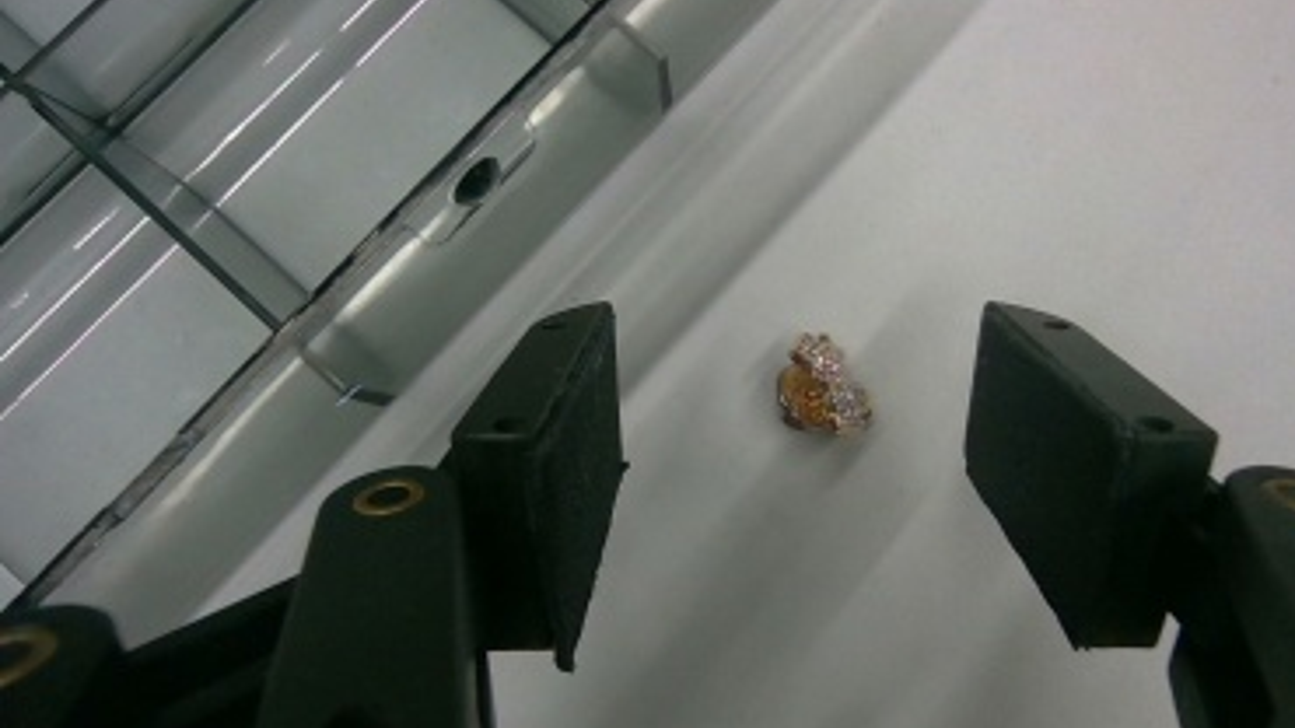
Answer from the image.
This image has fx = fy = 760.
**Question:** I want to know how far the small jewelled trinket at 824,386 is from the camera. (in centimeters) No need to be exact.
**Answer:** Approximately 12 centimeters.

